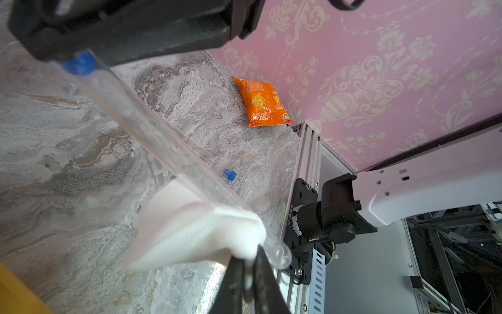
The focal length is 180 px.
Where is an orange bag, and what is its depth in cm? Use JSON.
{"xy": [267, 112], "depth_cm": 42.0}
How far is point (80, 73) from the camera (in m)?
0.07
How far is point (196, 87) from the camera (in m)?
0.38
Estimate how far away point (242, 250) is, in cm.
8.1
